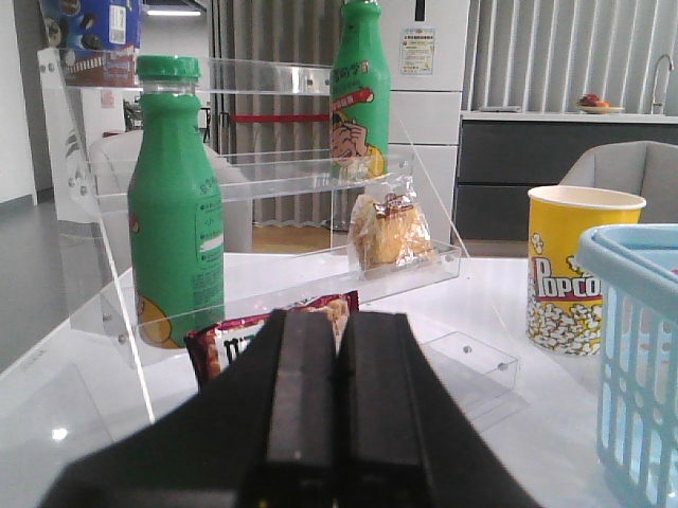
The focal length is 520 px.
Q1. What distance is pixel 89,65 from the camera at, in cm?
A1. Approx. 44.8 centimetres

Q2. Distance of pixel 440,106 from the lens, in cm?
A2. Approx. 323.0 centimetres

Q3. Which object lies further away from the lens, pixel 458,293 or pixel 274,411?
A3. Pixel 458,293

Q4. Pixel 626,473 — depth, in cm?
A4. Approx. 37.0 centimetres

